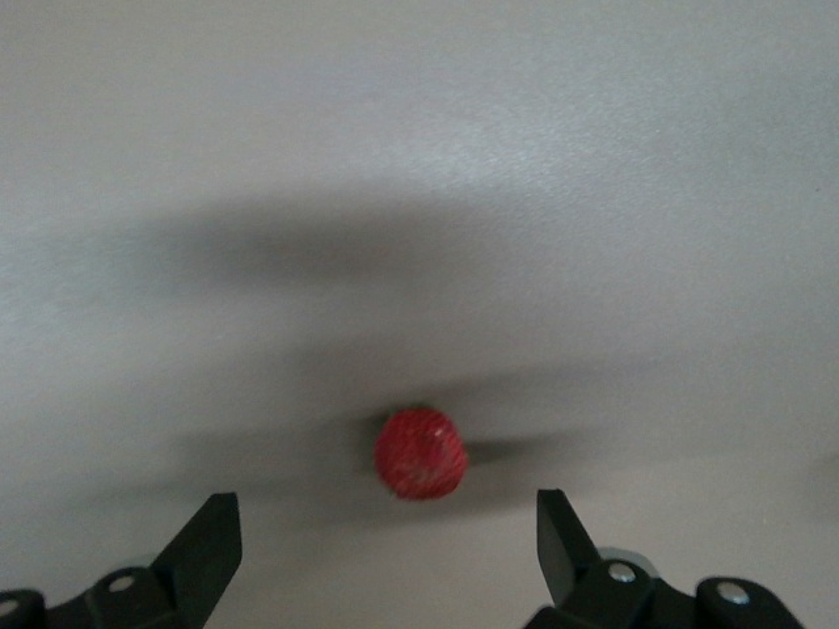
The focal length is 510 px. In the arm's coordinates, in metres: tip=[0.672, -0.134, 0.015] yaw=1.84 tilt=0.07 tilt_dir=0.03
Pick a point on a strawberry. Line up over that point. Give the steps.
Strawberry: pixel (420, 455)
Going straight down, the gripper lands at: (390, 490)
Gap right in the picture ≈ 0.010 m
Gap up in the picture ≈ 0.013 m
Picture right, in the arm's axes = (cos(yaw), sin(yaw)) = (cos(1.84), sin(1.84)) = (-0.266, 0.964)
Picture up, in the arm's axes = (-sin(yaw), cos(yaw)) = (-0.964, -0.266)
Move = gap right · picture right + gap up · picture up = 0.010 · (-0.266, 0.964) + 0.013 · (-0.964, -0.266) = (-0.015, 0.006) m
Goal = tip + move = (0.672, -0.134) + (-0.015, 0.006) = (0.657, -0.128) m
Length of the move = √((-0.015)² + 0.006²) = 0.016 m
Already lined up (within 0.02 m)? 0.016 < 0.02, so yes
